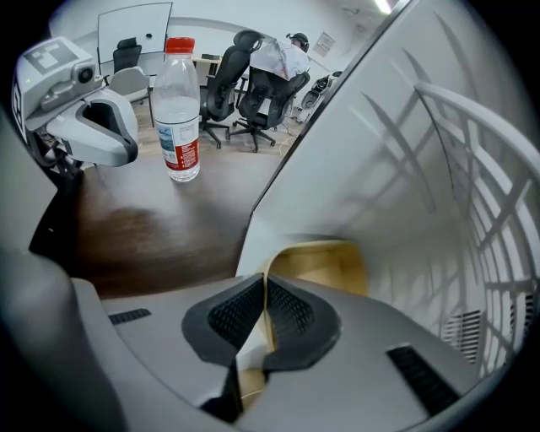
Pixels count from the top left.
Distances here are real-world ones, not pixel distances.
range the spot at 222,107 to the spot at 183,193:
1.190m
distance to the spot at 241,127 minus distance to the spot at 346,120:
1.579m
the spot at 234,105/the spot at 183,193 closer to camera:
the spot at 183,193
the spot at 222,107 camera depth:
0.928m
the spot at 169,110 depth:
0.103m
